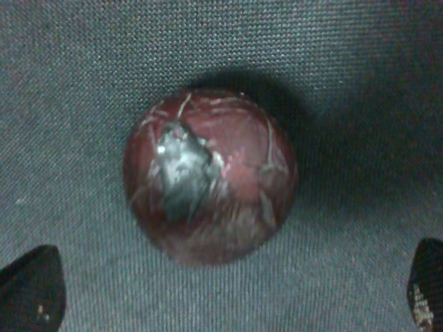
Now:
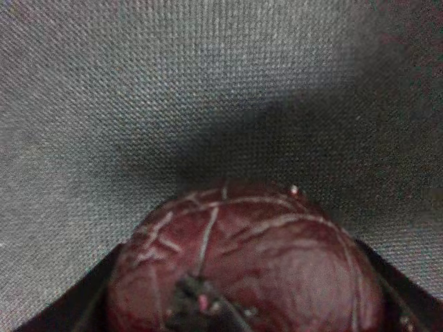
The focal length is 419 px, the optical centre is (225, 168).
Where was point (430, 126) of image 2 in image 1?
[406, 89]
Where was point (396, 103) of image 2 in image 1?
[374, 69]
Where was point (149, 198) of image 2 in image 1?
hidden
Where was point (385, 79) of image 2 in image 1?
[364, 47]
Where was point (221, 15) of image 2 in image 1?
out of view
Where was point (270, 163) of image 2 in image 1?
hidden
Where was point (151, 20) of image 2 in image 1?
out of view
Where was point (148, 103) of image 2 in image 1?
[154, 70]
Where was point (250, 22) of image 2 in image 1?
out of view
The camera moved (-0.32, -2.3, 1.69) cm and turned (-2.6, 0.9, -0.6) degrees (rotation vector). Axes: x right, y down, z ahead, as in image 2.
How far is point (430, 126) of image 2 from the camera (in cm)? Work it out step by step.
Match in image 1: (406, 89)
Lens distortion: small
Without the rotation = (406, 89) rotated by (2.6, -0.9, 0.6) degrees = (401, 72)
Disparity in y = 72 - 126 = -54 px
Pixels from centre = 72 - 168 = -96 px
Depth = (focal length × move down - pixels from centre × move ahead) / disparity = (419 × (-2.3) - (-96) × 1.69) / (-54) = (-963.7 - (-162.24)) / (-54) = -801.46 / (-54) = 14.8 cm
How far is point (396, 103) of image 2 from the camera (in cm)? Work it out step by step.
Match in image 1: (374, 69)
Lens distortion: small
Without the rotation = (374, 69) rotated by (2.6, -0.9, 0.6) degrees = (369, 51)
Disparity in y = 51 - 103 = -52 px
Pixels from centre = 51 - 168 = -117 px
Depth = (focal length × move down - pixels from centre × move ahead) / disparity = (419 × (-2.3) - (-117) × 1.69) / (-52) = (-963.7 - (-197.73)) / (-52) = -765.97 / (-52) = 14.7 cm
